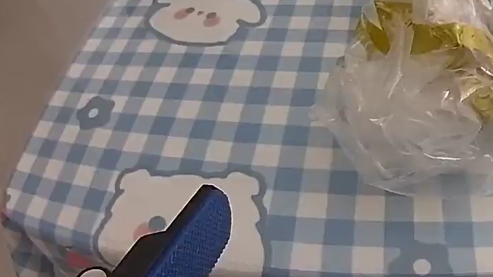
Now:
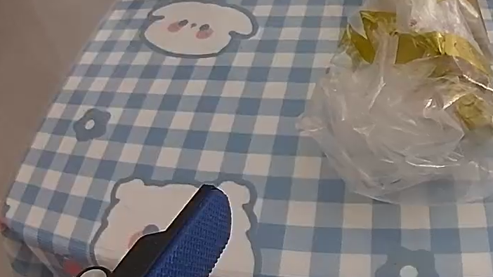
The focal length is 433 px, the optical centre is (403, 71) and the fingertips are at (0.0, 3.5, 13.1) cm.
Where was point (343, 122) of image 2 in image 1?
[359, 112]
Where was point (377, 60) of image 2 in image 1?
[393, 51]
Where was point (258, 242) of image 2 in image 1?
[268, 234]
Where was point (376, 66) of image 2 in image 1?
[393, 56]
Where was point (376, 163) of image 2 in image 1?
[392, 154]
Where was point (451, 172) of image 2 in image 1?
[466, 165]
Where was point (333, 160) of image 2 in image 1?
[348, 151]
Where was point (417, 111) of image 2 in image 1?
[435, 102]
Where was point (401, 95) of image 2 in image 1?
[418, 86]
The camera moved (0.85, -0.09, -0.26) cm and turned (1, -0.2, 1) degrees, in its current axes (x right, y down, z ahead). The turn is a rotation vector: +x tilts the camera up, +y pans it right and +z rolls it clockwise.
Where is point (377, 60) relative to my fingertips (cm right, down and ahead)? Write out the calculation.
Same point in image 1: (393, 51)
Lens distortion: small
Without the rotation = (393, 51) rotated by (-1, 0.2, -1) degrees = (394, 59)
Shift in x = 394 - 377 = 17 px
Pixels from centre = 394 - 403 = -9 px
Depth = (focal length * move right - pixels from centre * move ahead) / shift = (433 * 0.85 - (-9) * (-0.26)) / 17 = (368.05 - 2.34) / 17 = 365.71 / 17 = 21.5 cm
Right of the camera = (x - centre x) * depth / focal length = (377 - 403) * 21.5 / 433 = -1.3 cm
Down from the camera = (y - centre y) * depth / focal length = (60 - 71) * 21.5 / 433 = -0.5 cm
Offset = (right, down, depth) - fingertips = (-1.3, -0.5, 21.5) - (0.0, 3.5, 13.1) = (-1.3, -4.0, 8.4) cm
Would the fingertips close on that exact spot? no
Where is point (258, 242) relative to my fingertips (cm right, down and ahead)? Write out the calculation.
Same point in image 1: (268, 234)
Lens distortion: too large to triangulate
Depth ~ 19.9 cm
Right of the camera ~ -7.3 cm
Down from the camera ~ 8.7 cm
Offset = (right, down, depth) - fingertips = (-7.3, 8.7, 19.9) - (0.0, 3.5, 13.1) = (-7.3, 5.2, 6.8) cm
Would the fingertips close on that exact spot? no
